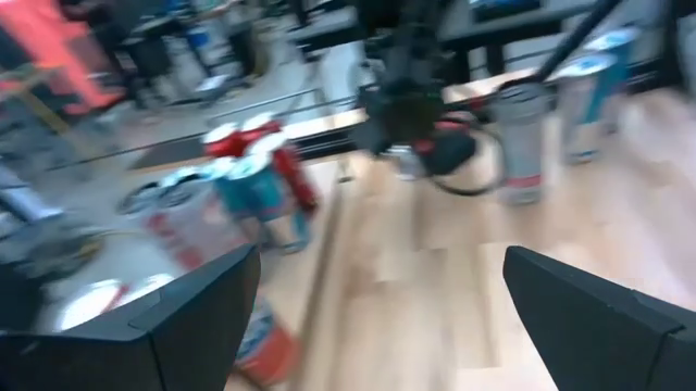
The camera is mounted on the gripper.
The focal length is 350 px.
left or right for the can at (274, 144)
left
Are my finger tips less than 780 mm off from the blue canned beverage at (264, 188)? Return a boolean.
true
What's the along-axis gap between the gripper tips and the can at (274, 144)?
359 mm
